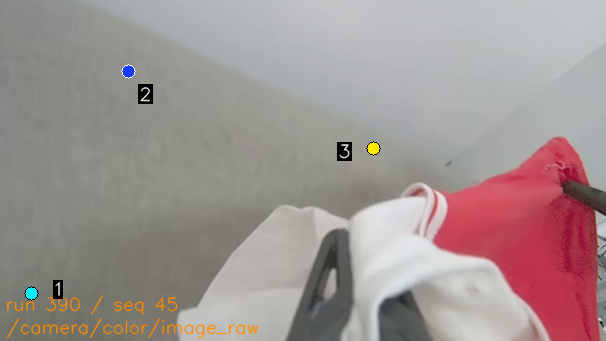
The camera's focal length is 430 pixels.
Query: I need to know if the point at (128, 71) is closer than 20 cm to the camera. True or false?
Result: False
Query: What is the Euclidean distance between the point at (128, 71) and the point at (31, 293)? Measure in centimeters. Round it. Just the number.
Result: 16
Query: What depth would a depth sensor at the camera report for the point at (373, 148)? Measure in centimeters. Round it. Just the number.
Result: 40
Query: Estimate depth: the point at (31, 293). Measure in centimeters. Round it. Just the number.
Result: 18
